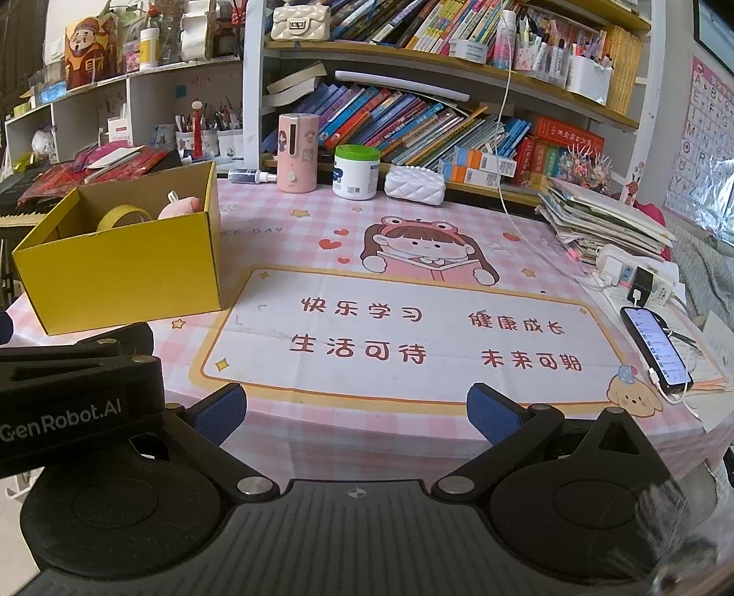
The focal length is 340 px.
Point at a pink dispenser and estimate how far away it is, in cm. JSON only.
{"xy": [297, 129], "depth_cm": 60.6}
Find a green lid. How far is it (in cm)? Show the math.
Pixel: (347, 151)
Edges: (335, 150), (380, 155)
Apparent size = √((380 - 335)² + (155 - 150)²) = 45 px
Actual size ≈ 8.8 cm
Depth = focal length · actual size / apparent size = 340 · 8.8 / 45 = 66.5 cm
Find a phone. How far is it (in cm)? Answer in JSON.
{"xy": [648, 328], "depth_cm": 37.6}
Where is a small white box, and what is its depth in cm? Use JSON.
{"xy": [590, 79], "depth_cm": 50.5}
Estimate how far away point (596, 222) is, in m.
0.53
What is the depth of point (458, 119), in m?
0.71
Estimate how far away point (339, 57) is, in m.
0.67
